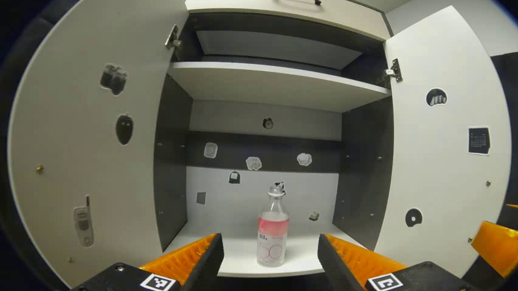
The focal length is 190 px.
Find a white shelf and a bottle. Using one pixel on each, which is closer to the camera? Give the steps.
White shelf: pixel (272, 85), depth ≈ 41.6 cm
Bottle: pixel (272, 227), depth ≈ 33.0 cm
Depths: 33.0 < 41.6
Closer: bottle
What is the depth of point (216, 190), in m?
0.54
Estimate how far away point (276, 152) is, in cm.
56.2
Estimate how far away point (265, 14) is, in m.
0.34
